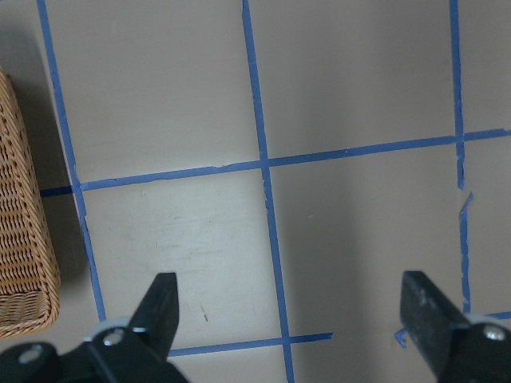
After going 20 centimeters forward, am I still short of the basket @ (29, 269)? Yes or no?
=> yes
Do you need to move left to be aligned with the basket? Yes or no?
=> yes
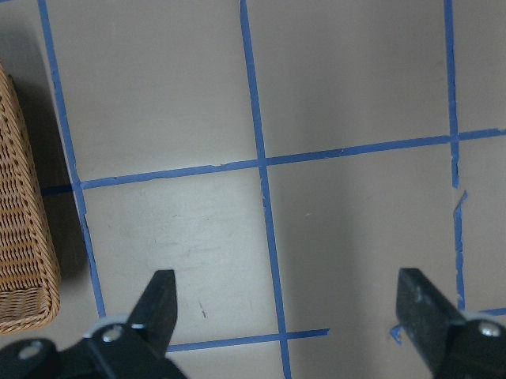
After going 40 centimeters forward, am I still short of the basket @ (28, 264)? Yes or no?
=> no
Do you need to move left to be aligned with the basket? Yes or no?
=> yes
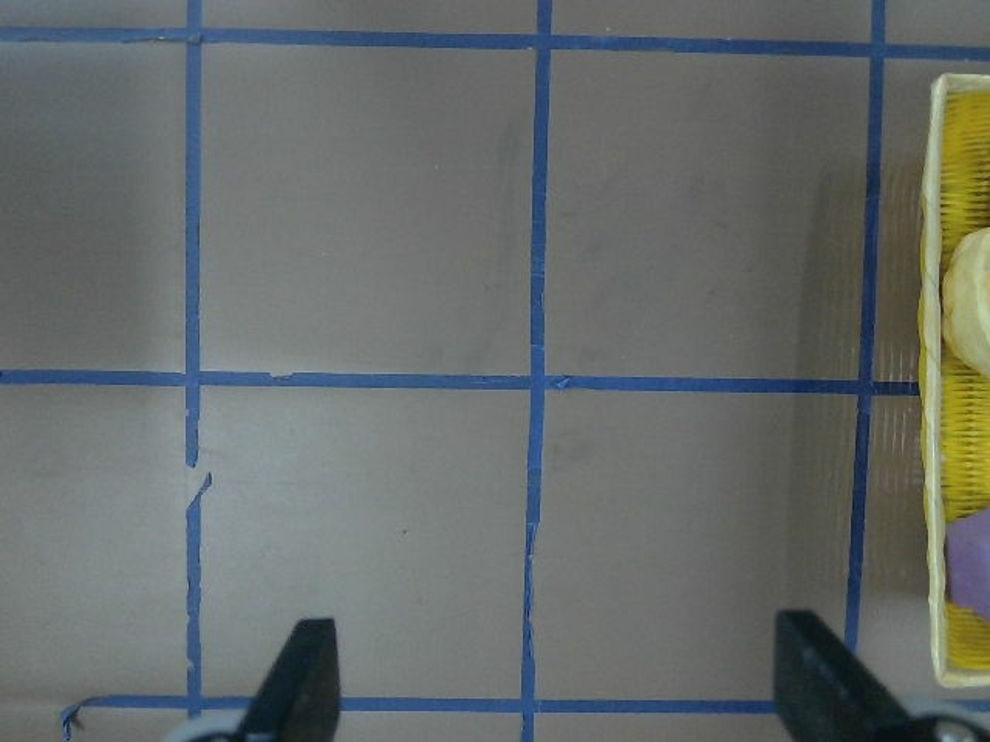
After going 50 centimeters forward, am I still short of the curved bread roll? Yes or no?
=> no
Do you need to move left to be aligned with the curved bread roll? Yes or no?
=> no
